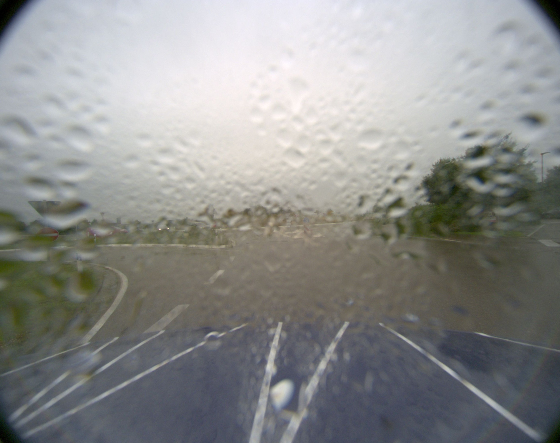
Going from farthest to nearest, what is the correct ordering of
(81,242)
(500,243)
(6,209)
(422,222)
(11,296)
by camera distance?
(81,242)
(422,222)
(500,243)
(6,209)
(11,296)

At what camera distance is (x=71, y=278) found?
7.62 m

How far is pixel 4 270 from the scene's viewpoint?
11111 mm

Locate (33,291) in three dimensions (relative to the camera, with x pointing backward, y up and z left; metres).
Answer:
(-6.35, -2.17, 7.99)

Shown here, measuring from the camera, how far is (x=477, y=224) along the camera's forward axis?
13.8 m

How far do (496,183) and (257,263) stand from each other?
14958mm

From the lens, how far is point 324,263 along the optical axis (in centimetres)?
740

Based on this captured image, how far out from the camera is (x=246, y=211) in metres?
52.7

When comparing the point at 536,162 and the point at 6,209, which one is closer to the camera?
the point at 6,209

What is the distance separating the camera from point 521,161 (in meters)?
12.1

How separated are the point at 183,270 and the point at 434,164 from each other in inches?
931

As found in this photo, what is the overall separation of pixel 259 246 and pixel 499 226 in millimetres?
15093

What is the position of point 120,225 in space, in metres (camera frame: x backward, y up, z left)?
(-36.58, -0.24, 29.89)

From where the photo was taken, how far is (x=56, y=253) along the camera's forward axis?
1799 centimetres

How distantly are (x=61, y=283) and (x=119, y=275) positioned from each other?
62.8 inches

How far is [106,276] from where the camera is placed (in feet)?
25.9

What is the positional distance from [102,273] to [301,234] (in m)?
13.5

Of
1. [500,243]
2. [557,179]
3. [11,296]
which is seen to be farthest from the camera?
[557,179]

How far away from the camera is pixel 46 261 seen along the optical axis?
13747 mm

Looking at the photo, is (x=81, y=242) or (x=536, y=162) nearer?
(x=536, y=162)

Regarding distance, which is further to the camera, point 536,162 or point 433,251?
point 536,162

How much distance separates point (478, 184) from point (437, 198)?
7.14 m

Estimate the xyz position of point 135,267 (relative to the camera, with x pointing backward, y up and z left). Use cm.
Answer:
(-931, -206, 687)
